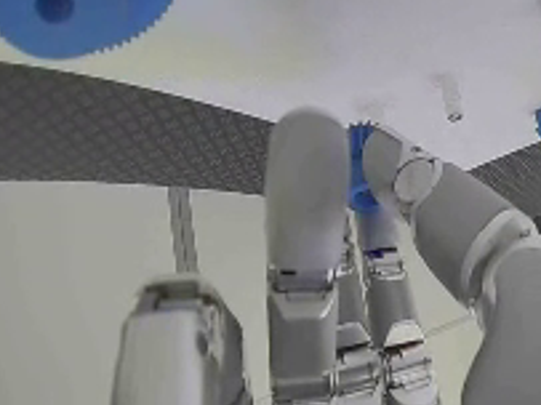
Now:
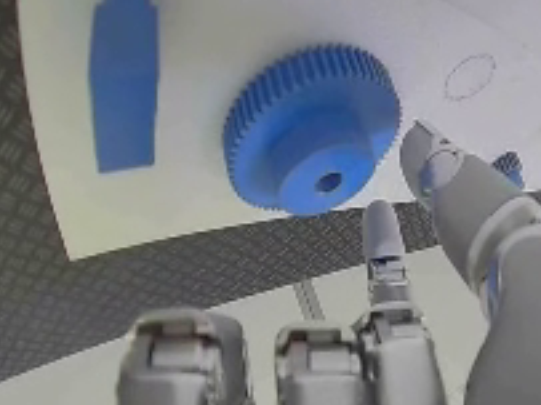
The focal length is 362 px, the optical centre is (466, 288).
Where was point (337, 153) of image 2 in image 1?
out of view
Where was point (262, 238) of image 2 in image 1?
[45, 94]
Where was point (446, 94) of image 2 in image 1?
out of view
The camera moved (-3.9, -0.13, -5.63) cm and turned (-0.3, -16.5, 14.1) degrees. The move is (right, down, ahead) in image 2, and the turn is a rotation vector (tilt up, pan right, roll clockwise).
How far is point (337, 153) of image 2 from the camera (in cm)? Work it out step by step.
In image 1: out of view, so can't triangulate
Depth by eye ≈ 10.5 cm
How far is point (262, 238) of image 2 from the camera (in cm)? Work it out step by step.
In image 1: (45, 94)
Lens distortion: too large to triangulate
Depth by eye ≈ 17.7 cm
